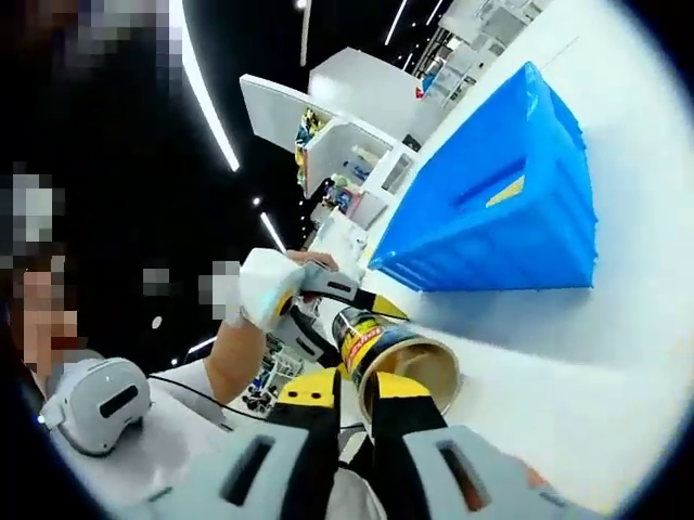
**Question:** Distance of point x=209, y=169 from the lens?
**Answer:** 238.9 cm.

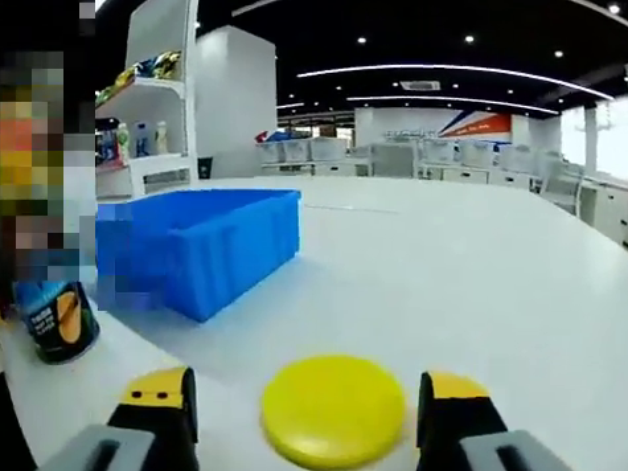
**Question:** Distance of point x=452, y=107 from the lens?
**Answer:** 518.7 cm.

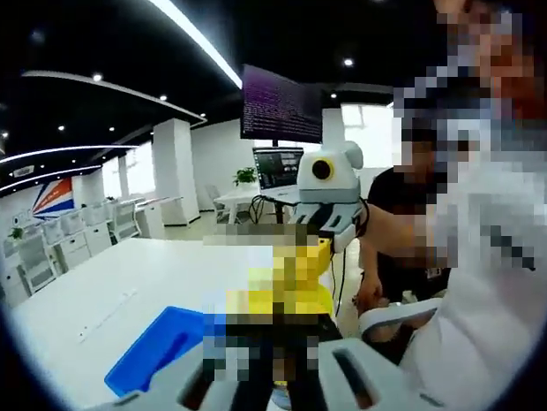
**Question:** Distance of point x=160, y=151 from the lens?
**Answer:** 370.7 cm.

